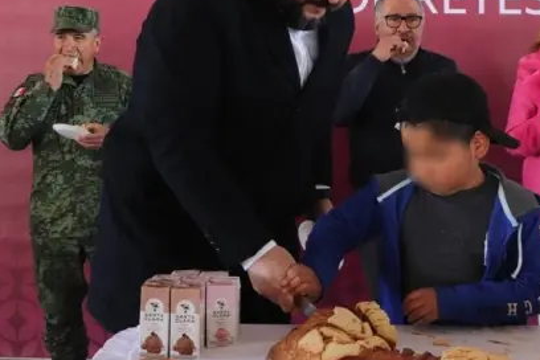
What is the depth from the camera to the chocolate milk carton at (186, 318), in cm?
138.5
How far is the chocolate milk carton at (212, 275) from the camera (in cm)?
154.4
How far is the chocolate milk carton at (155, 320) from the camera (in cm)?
139.2
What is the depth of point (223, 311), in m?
1.469
